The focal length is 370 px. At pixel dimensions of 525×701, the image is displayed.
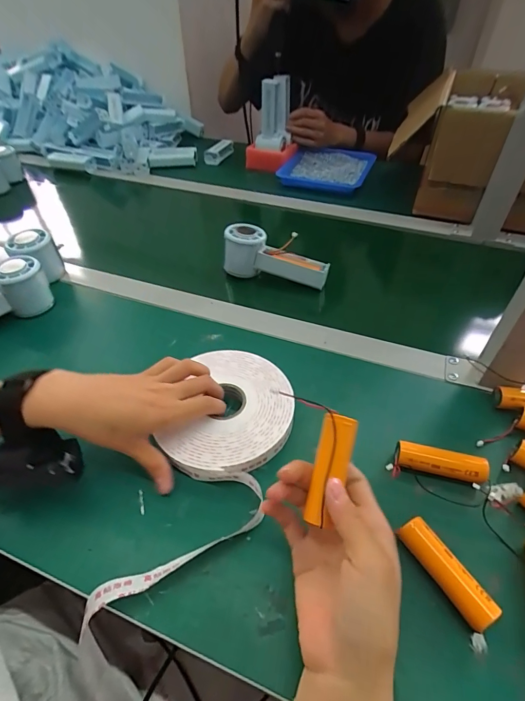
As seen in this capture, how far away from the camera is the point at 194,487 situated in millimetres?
321

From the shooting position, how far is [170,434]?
333 millimetres

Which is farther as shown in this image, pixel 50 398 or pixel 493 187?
pixel 493 187

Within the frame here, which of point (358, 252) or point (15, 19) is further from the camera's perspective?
point (15, 19)

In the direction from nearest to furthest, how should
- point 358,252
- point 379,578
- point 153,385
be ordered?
point 379,578
point 153,385
point 358,252

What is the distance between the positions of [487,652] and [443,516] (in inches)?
3.40

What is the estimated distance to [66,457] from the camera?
0.29m

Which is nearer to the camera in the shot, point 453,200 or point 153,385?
point 153,385

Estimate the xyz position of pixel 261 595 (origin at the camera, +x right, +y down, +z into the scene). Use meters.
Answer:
(-0.001, 0.173, 0.264)

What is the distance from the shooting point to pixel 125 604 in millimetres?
259

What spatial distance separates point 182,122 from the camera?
3.094ft

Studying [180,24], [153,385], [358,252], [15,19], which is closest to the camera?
[153,385]

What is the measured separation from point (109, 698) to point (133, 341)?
0.33m

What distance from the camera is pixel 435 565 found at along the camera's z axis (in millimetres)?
263

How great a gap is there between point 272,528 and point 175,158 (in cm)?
82.7

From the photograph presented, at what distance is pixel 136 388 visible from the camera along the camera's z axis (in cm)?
31.1

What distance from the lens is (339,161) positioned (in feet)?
2.70

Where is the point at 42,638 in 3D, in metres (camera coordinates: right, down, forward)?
(-0.194, 0.254, 0.330)

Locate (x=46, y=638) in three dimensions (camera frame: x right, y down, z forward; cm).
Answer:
(-19.0, 25.3, 33.0)

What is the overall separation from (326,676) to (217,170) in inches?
34.59

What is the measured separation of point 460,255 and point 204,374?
52.3 cm

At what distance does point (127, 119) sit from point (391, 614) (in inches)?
41.48

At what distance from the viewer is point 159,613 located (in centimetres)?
25.7
